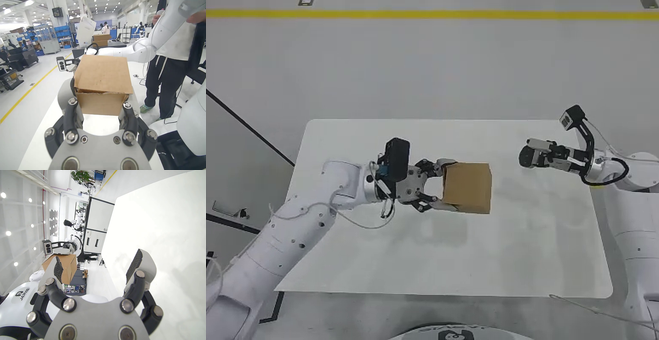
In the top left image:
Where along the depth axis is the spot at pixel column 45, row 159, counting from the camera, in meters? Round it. The camera is 0.31 meters from the spot at pixel column 45, row 159.
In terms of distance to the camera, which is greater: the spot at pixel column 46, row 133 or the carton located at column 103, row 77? The carton located at column 103, row 77 is the farther one.
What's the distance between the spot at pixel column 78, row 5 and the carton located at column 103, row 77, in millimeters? My estimate is 8758 millimeters.
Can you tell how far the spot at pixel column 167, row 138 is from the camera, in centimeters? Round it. Close to 63 centimeters.
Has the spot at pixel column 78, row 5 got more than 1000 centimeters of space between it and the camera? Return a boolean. false
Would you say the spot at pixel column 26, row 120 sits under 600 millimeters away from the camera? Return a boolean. false
